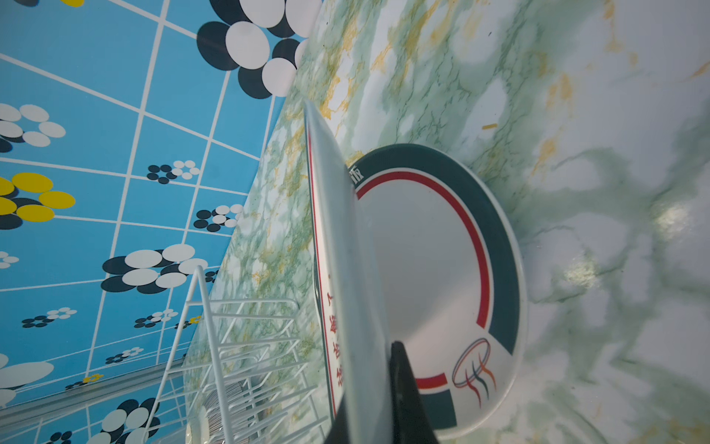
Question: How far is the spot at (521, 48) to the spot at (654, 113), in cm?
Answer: Roughly 7.8 cm.

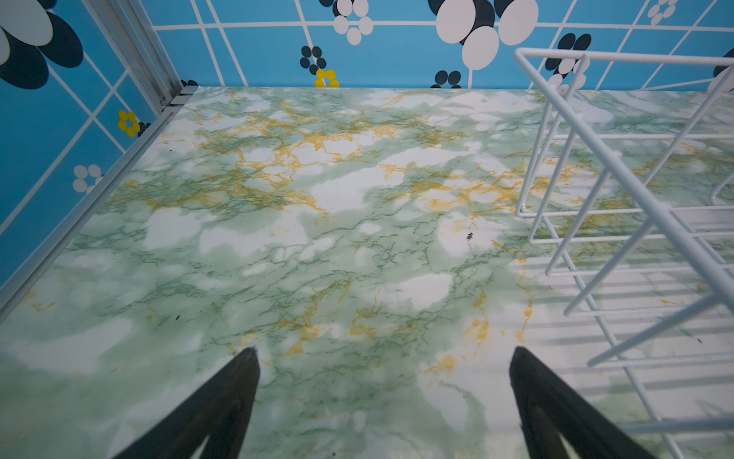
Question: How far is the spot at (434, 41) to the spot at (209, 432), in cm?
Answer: Roughly 44.3 cm.

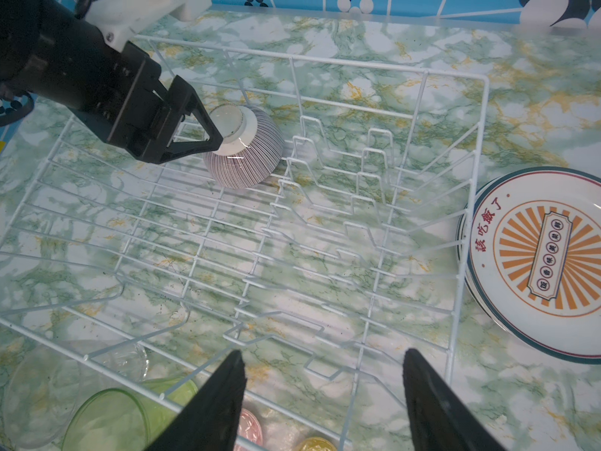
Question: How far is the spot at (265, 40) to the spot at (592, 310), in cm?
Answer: Roughly 56.2 cm.

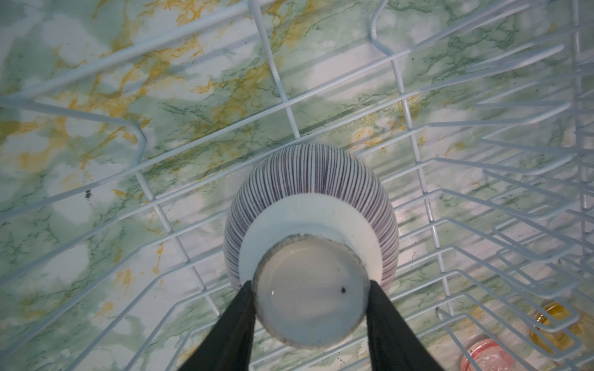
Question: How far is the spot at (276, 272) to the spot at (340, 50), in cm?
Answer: Roughly 15.2 cm.

